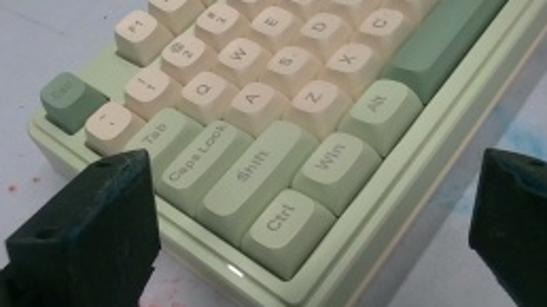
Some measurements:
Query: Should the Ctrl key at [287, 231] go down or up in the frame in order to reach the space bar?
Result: up
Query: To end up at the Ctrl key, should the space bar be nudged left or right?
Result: left
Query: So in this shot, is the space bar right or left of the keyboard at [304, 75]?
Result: right
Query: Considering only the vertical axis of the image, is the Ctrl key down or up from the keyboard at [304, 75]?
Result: down
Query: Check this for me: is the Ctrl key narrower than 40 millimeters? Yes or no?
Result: yes
